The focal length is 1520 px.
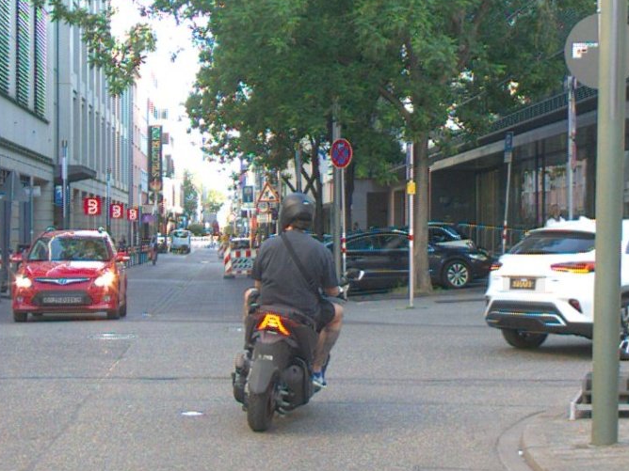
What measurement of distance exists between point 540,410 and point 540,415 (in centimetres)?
24

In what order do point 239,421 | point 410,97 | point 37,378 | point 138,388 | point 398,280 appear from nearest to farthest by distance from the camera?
1. point 239,421
2. point 138,388
3. point 37,378
4. point 410,97
5. point 398,280

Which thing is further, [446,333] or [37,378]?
[446,333]

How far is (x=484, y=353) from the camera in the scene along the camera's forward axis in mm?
17558

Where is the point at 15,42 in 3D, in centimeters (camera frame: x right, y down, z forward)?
(-1011, -621, 5108)

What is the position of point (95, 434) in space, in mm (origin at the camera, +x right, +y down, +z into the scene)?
(-1555, 1349, 10771)

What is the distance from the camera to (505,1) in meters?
31.4

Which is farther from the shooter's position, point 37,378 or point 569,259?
point 569,259

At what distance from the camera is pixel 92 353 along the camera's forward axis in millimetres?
17466

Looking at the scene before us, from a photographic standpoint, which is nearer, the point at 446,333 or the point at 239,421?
the point at 239,421

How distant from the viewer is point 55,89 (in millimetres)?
61588

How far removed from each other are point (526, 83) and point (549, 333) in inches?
653

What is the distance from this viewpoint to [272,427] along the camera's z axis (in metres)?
11.2

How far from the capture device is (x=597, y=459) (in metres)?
9.87

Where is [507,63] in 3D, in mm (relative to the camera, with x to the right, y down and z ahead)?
(4281, -3670, 34037)

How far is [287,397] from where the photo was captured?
10972 millimetres

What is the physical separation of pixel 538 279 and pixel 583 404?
16.7 ft

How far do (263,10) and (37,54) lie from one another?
29646 millimetres

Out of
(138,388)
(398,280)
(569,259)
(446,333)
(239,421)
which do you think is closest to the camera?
(239,421)

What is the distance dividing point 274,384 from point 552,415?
2323mm

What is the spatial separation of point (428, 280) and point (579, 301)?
1617 centimetres

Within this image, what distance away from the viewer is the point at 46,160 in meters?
59.8

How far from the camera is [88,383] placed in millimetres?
14395
